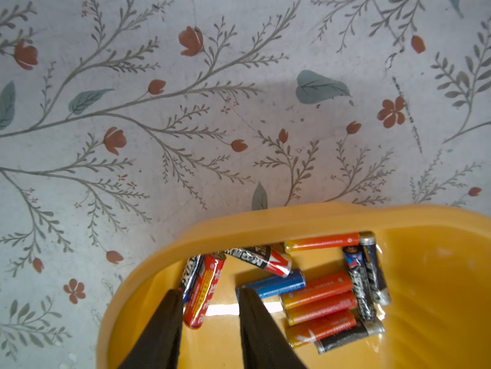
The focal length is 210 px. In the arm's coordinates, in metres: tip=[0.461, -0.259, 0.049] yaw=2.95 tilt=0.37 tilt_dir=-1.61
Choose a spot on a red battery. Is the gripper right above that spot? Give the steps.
Red battery: pixel (204, 291)
Where the gripper would land: (220, 263)
Error right in the image ≈ -0.010 m
Error up in the image ≈ -0.017 m
Image right, in the arm's axes = (cos(yaw), sin(yaw)) = (cos(2.95), sin(2.95)) = (-0.982, 0.190)
Image up, in the arm's axes = (-sin(yaw), cos(yaw)) = (-0.190, -0.982)
Move = error right × image right + error up × image up = -0.010 × (-0.982, 0.190) + (-0.017) × (-0.190, -0.982) = (0.013, 0.015) m
Goal = tip + move = (0.461, -0.259) + (0.013, 0.015) = (0.474, -0.244) m
Distance to move = √(0.013² + 0.015²) = 0.01985 m
Lined up (within 0.02 m)? 0.01985 < 0.02, so yes
